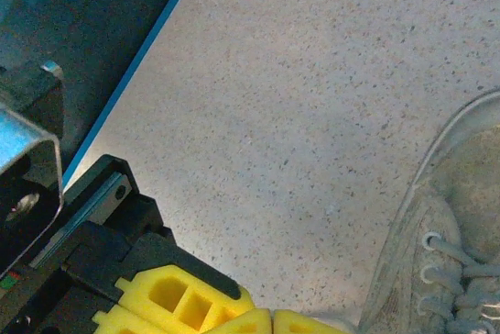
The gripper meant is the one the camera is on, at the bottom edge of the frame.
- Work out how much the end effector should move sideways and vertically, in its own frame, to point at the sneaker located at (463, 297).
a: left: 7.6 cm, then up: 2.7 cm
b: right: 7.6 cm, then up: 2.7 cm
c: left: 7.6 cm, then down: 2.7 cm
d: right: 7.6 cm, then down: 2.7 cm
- d: right: 7.6 cm, then down: 2.7 cm
